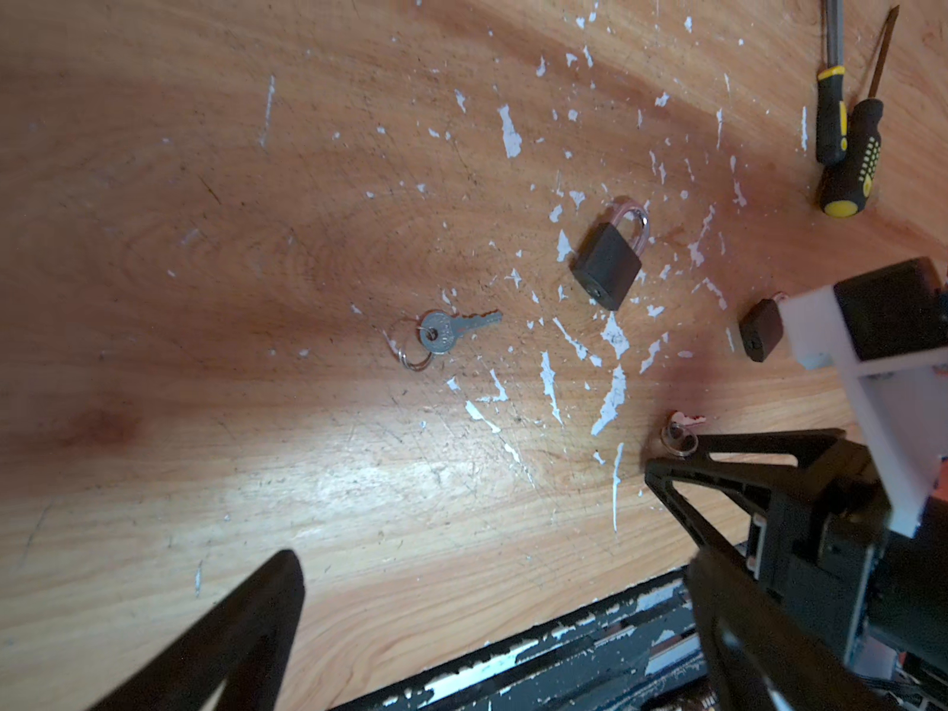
Input: If you scatter-plot the objects' pixel coordinates on matplotlib's default y-up axes without inverting them, which of the padlock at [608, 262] or the thin screwdriver at [829, 80] is plotted lower?
Output: The thin screwdriver.
Input: To carry the padlock over to the large screwdriver at [848, 179], should the arm head toward the left side of the frame?
Output: No.
Input: In image pixels, stepping by dx = x of the thin screwdriver at [829, 80] minus x of the padlock moves you which way, left or right?
Output: Right.
Input: Would taping a card over the right half of the image leave the large screwdriver at [848, 179] mostly uncovered?
Output: No.
Input: A laser rangefinder at the camera fires one pulse that strikes both the padlock and the large screwdriver at [848, 179]. Does the reflection off the padlock come back earlier?
Output: Yes.
Input: Seen from the wrist camera, if the arm fetches the thin screwdriver at [829, 80] and brings it back to the gripper's starting point, is the trip back a move to the left?
Output: Yes.
